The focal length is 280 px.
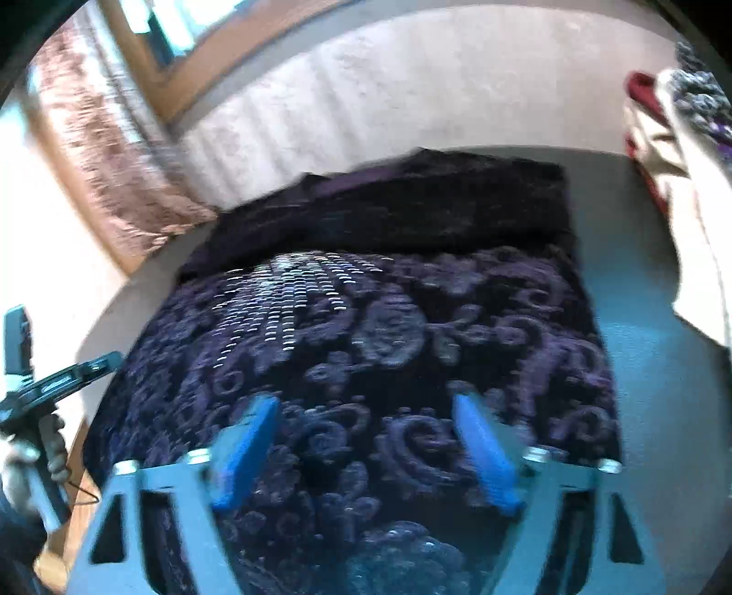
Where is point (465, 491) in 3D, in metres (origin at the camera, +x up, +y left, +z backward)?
(-0.069, -0.040, -0.089)

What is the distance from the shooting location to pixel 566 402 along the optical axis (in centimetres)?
9.5

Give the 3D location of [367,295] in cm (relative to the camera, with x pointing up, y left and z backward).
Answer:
(1.3, -0.2, -18.6)

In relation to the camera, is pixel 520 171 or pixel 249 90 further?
pixel 249 90

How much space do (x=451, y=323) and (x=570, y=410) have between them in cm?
7.9

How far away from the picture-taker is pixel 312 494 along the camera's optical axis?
0.108m

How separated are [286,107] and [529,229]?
18.12 inches

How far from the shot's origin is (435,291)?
16.9 centimetres

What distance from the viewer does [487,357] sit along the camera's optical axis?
12.7 centimetres

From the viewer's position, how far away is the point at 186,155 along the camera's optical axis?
52.3 cm

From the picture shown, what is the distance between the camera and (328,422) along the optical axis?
0.132 meters

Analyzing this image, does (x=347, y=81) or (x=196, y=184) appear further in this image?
(x=196, y=184)

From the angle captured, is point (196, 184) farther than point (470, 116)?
Yes

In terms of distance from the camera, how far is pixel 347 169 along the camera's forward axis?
18.21 inches

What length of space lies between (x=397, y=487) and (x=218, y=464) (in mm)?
72

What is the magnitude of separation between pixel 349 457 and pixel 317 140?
50.2 cm

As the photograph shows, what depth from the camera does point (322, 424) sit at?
0.133 metres

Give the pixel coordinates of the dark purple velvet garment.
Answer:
(366, 348)
